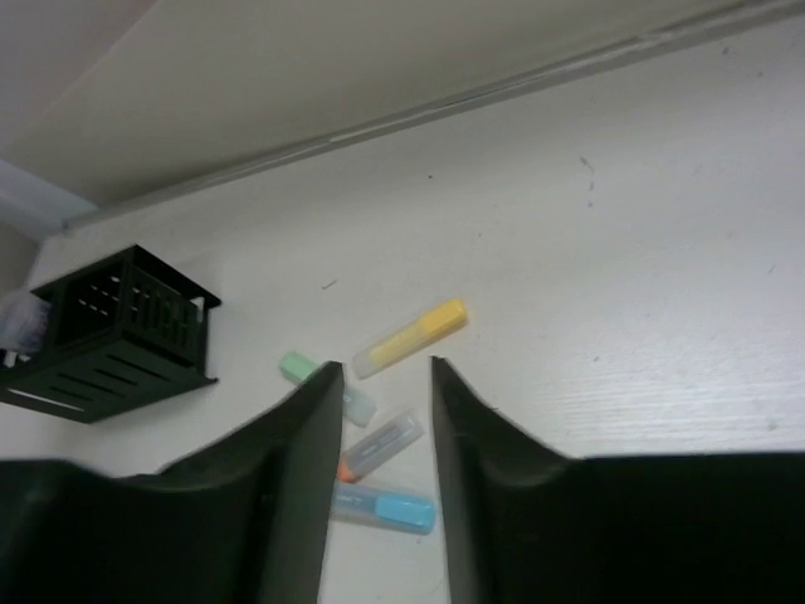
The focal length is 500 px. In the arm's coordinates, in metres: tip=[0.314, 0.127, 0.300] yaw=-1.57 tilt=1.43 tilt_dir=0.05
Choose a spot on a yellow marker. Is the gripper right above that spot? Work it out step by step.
Yellow marker: at (443, 320)
Where the gripper would land: (535, 509)
Gap right in the picture ≈ -0.056 m
Gap up in the picture ≈ 0.162 m
Picture right, in the arm's axes = (cos(yaw), sin(yaw)) = (cos(-1.57), sin(-1.57)) = (0.001, -1.000)
Picture up, in the arm's axes = (-sin(yaw), cos(yaw)) = (1.000, 0.001)
Move = gap right * picture right + gap up * picture up = -0.056 * (0.001, -1.000) + 0.162 * (1.000, 0.001) = (0.162, 0.056) m
Target = tip + move = (0.314, 0.127) + (0.162, 0.056) = (0.476, 0.183) m
Length of the move = sqrt(0.162^2 + 0.056^2) = 0.171 m
Lined up (within 0.02 m)? 0.171 >= 0.02, so no
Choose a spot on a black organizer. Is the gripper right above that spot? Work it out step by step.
Black organizer: at (123, 346)
Where the gripper would land: (535, 509)
Gap right in the picture ≈ -0.322 m
Gap up in the picture ≈ 0.138 m
Picture right, in the arm's axes = (cos(yaw), sin(yaw)) = (cos(-1.57), sin(-1.57)) = (0.001, -1.000)
Picture up, in the arm's axes = (-sin(yaw), cos(yaw)) = (1.000, 0.001)
Move = gap right * picture right + gap up * picture up = -0.322 * (0.001, -1.000) + 0.138 * (1.000, 0.001) = (0.138, 0.322) m
Target = tip + move = (0.314, 0.127) + (0.138, 0.322) = (0.452, 0.449) m
Length of the move = sqrt(0.138^2 + 0.322^2) = 0.350 m
Lined up (within 0.02 m)? 0.350 >= 0.02, so no
